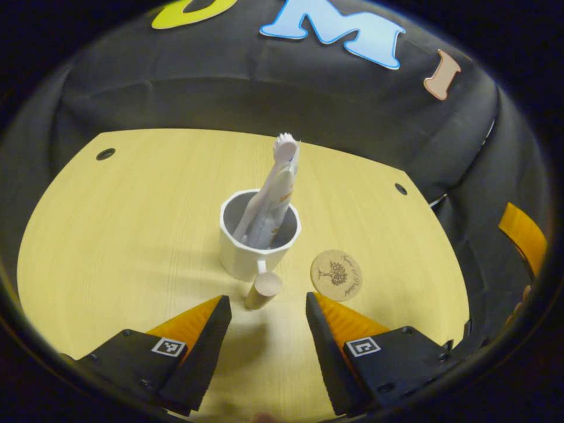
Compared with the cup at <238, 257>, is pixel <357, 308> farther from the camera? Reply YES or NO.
YES
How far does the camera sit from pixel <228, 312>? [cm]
13.0 centimetres
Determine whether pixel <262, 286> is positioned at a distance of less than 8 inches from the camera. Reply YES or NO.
YES
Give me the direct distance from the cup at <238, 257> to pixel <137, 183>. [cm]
28.8 centimetres
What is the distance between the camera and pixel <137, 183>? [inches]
11.2 inches
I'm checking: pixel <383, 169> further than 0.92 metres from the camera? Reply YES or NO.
NO
